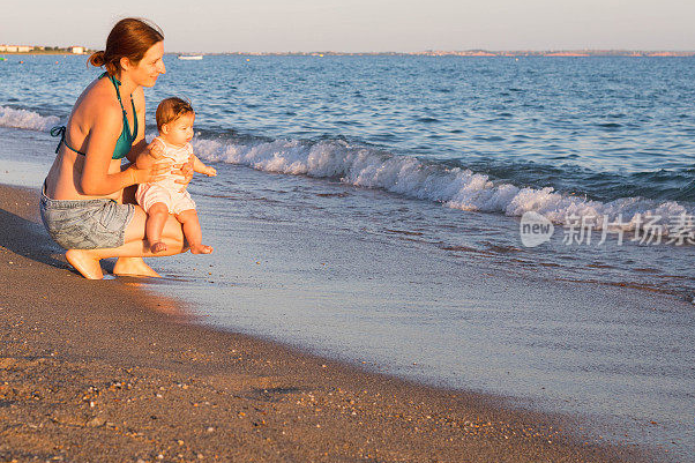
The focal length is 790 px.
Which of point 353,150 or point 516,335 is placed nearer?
point 516,335

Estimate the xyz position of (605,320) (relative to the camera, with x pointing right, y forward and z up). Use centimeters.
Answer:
(156, 485, -54)

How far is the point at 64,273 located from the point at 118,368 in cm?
201

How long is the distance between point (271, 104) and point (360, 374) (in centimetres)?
2478

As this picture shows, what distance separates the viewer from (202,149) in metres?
15.1

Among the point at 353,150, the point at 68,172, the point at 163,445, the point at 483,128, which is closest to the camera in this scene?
the point at 163,445

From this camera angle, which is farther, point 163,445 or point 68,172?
point 68,172

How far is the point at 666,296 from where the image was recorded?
5618 millimetres

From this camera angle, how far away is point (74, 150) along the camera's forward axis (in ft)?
14.9

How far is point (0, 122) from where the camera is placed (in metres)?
19.1

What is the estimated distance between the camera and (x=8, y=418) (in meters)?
2.50

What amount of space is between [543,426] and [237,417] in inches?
48.3

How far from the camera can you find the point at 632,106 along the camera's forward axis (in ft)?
93.9

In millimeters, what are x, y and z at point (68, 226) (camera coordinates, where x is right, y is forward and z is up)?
(-1681, 4679, 28)

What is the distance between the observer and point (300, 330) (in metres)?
4.17

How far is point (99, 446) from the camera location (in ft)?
7.95

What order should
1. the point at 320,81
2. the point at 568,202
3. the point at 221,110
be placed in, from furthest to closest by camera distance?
the point at 320,81, the point at 221,110, the point at 568,202

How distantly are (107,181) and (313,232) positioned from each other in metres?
3.02

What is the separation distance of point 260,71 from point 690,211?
237 feet

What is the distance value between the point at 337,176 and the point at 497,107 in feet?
52.5

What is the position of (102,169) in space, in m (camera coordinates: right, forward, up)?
(-1.39, 4.41, 0.35)

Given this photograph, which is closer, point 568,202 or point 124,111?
point 124,111

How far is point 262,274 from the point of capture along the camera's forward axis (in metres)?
5.44
